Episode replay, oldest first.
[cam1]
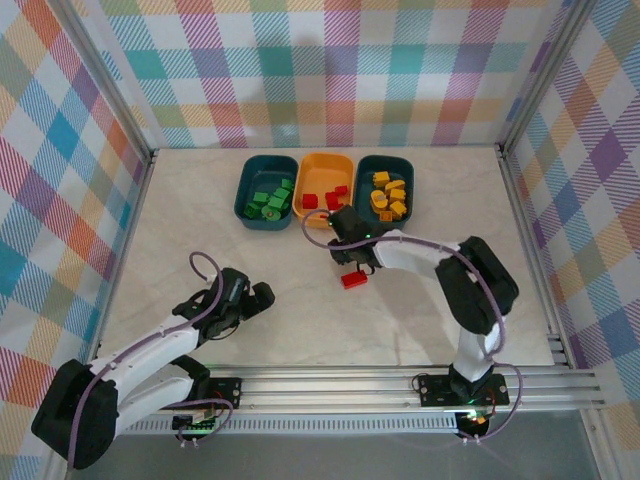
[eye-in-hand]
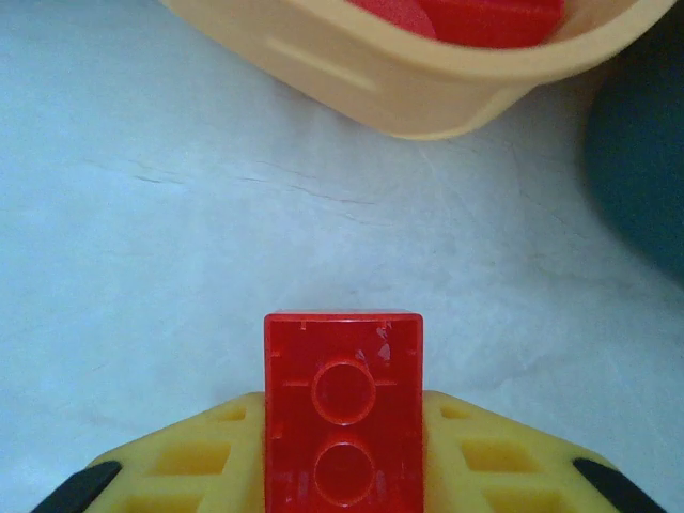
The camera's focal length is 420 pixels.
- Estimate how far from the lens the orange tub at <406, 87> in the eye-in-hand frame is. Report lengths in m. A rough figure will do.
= 0.10
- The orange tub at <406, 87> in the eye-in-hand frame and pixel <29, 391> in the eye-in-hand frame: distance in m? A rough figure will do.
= 0.15
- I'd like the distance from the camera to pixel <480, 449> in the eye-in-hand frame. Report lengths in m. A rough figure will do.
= 0.07
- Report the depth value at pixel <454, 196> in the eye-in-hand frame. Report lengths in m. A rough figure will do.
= 0.14
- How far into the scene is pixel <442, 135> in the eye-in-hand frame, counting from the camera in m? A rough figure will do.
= 0.13
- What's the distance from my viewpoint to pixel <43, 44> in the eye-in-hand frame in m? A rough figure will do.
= 0.15
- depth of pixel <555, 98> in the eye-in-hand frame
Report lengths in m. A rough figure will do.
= 0.15
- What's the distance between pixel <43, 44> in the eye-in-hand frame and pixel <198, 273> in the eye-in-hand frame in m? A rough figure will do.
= 0.10
